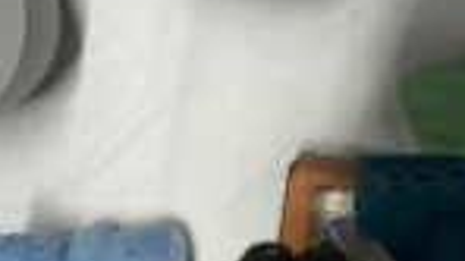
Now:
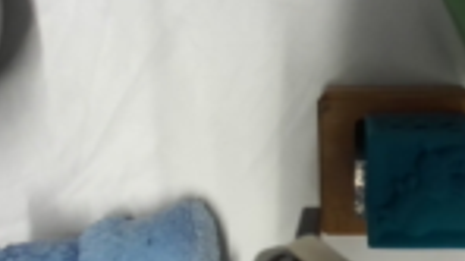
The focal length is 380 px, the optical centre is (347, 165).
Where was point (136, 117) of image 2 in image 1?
[142, 147]
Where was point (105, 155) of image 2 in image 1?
[109, 172]
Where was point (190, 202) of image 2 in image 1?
[170, 224]
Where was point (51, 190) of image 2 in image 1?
[56, 192]
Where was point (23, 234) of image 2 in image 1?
[21, 225]
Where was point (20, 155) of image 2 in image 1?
[38, 158]
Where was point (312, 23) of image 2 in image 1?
[299, 102]
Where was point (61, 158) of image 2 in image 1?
[71, 167]
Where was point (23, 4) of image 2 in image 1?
[74, 44]
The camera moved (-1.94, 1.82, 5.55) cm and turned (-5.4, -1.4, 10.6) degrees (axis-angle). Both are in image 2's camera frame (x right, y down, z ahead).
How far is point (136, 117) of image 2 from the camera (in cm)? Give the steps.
Same point in image 1: (142, 147)
Lens distortion: small
With the camera's turn undone = (142, 147) rotated by (5.4, 1.4, -10.6) degrees = (150, 149)
Shift in y = 149 - 117 = 32 px
Pixels from centre = 149 - 165 = -16 px
Depth = (focal length * move down - pixels from centre * move ahead) / shift = (380 * 1.82 - (-16) * 5.55) / 32 = (691.6 - (-88.8)) / 32 = 780.4 / 32 = 24.4 cm
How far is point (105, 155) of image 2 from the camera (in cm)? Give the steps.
Same point in image 1: (109, 172)
Lens distortion: small
With the camera's turn undone = (109, 172) rotated by (5.4, 1.4, -10.6) degrees = (124, 179)
Shift in y = 179 - 155 = 24 px
Pixels from centre = 179 - 165 = 14 px
Depth = (focal length * move down - pixels from centre * move ahead) / shift = (380 * 1.82 - 14 * 5.55) / 24 = (691.6 - 77.7) / 24 = 613.9 / 24 = 25.6 cm
